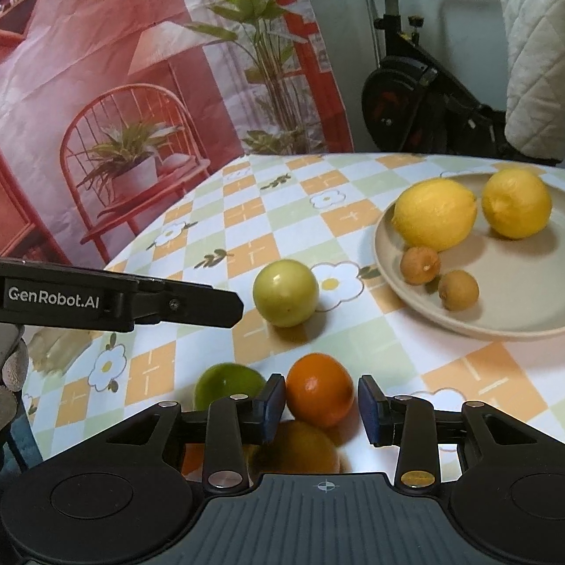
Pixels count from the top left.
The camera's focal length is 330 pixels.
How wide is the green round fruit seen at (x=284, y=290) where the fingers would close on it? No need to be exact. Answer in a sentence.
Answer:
It's about 0.04 m across.
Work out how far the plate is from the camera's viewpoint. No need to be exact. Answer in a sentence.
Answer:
I'd estimate 0.19 m.
